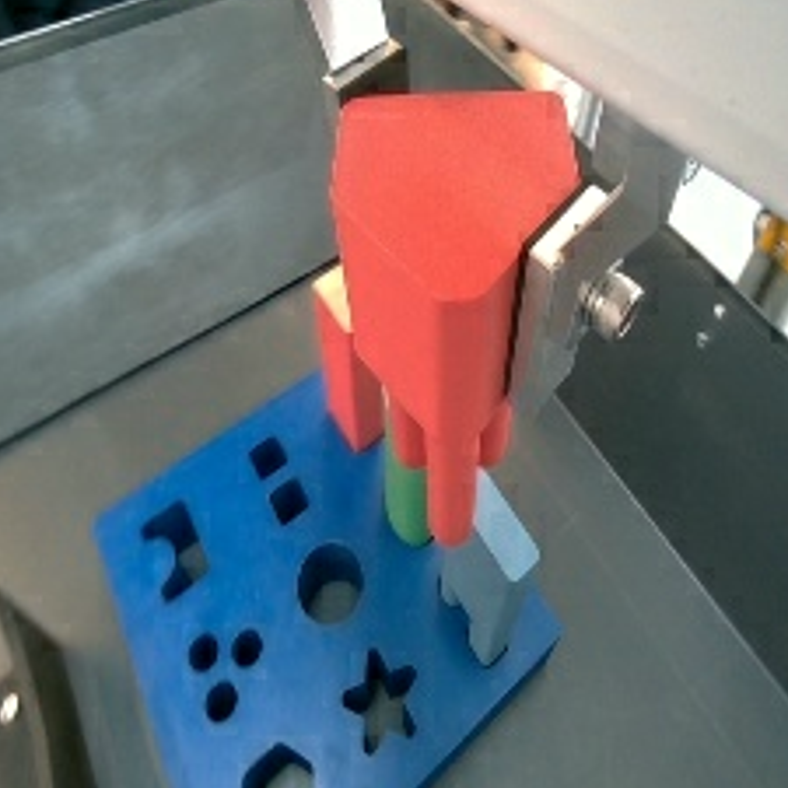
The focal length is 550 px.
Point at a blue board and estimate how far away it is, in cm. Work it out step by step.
Pixel: (218, 569)
Opposite edges: (138, 495), (428, 780)
Apparent span = sqrt((428 - 138)^2 + (780 - 495)^2) = 407 px
Physical span: about 24.2 cm
Distance from the camera = focal length * physical span / apparent span = 550 * 24.2 / 407 = 32.7 cm
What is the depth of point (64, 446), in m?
0.454
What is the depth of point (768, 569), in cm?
37.8
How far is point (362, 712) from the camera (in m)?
0.365
